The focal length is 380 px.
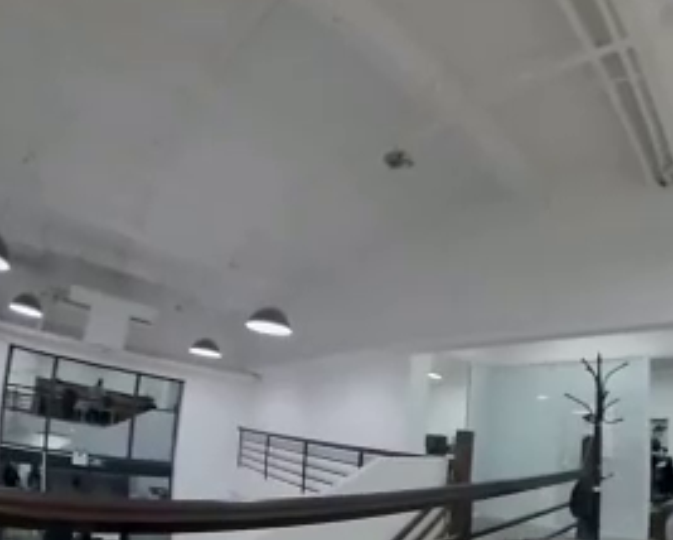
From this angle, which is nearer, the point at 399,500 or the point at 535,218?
the point at 399,500

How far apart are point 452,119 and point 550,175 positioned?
1124 millimetres

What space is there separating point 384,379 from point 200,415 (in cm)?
401.3

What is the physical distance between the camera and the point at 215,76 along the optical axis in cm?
327.4

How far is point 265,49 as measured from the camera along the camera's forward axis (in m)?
2.933

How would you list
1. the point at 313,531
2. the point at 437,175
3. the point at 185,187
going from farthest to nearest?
the point at 185,187 > the point at 437,175 > the point at 313,531

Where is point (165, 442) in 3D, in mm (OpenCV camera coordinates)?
(-3290, 2879, 6827)

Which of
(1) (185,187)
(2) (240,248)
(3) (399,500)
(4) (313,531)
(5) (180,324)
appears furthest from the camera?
(5) (180,324)

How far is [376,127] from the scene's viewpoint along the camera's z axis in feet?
11.054

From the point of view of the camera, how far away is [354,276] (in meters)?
5.530

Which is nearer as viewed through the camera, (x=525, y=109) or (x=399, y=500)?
(x=399, y=500)

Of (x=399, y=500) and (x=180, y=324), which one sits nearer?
(x=399, y=500)

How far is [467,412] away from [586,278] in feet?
8.910

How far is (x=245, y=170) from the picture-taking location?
4.300 m

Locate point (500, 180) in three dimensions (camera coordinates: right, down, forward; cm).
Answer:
(140.9, -87.1, 328.9)

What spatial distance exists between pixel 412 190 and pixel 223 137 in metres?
1.904

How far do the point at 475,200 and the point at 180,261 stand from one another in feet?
14.930

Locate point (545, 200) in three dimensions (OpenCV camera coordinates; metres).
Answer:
(1.954, -0.771, 3.384)

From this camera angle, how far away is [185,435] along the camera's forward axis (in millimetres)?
6806

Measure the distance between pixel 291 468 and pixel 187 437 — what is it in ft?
7.293

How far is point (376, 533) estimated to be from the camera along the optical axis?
9.140 feet

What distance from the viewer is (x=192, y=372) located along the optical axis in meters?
7.218

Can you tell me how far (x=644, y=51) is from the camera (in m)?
1.699
